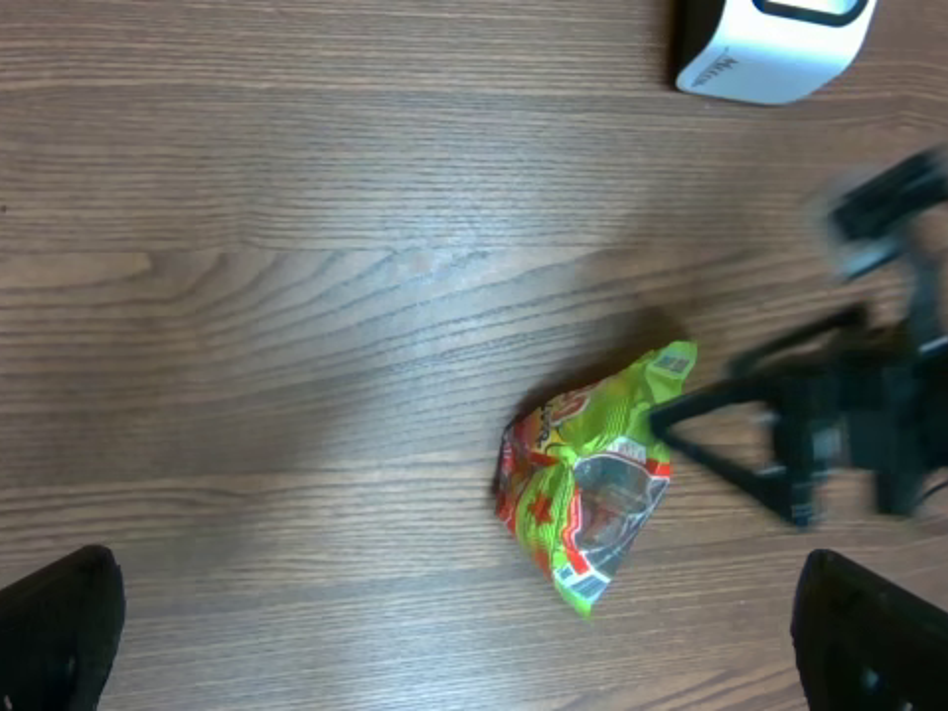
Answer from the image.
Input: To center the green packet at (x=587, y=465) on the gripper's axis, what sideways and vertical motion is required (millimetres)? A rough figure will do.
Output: 72 right; 128 down
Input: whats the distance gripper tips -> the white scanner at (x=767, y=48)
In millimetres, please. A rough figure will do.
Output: 365
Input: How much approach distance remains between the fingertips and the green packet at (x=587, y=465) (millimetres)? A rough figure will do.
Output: 208
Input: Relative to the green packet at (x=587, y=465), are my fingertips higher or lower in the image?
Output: lower
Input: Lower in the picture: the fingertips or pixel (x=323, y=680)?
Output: pixel (x=323, y=680)
